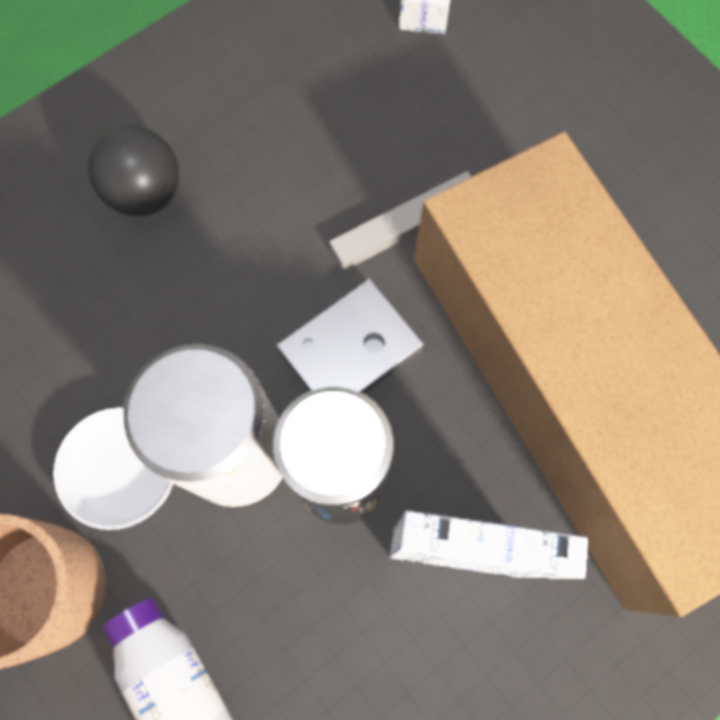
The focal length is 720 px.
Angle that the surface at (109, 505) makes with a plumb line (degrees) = 89
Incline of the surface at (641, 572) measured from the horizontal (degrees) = 90
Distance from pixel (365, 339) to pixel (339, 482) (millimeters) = 166
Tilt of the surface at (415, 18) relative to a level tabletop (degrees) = 90
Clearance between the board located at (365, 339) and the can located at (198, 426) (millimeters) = 27
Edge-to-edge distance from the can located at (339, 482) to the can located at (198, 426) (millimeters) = 9
